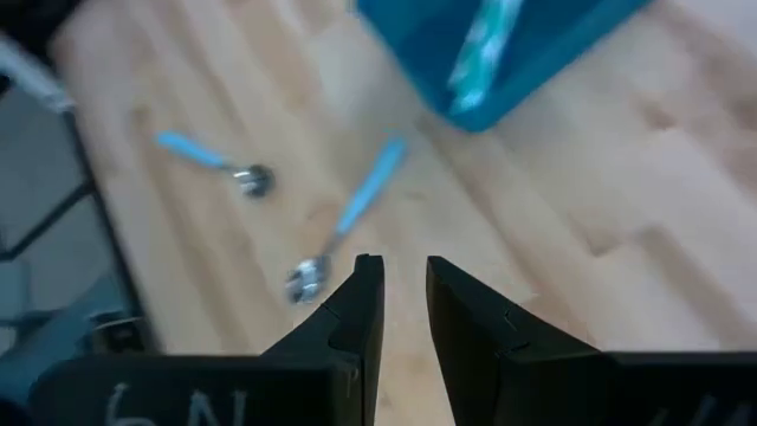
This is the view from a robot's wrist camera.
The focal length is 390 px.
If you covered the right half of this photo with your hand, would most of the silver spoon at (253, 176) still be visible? Yes
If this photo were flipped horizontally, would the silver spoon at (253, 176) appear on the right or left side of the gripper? Right
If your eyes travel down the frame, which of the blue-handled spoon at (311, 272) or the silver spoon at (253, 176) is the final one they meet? The blue-handled spoon
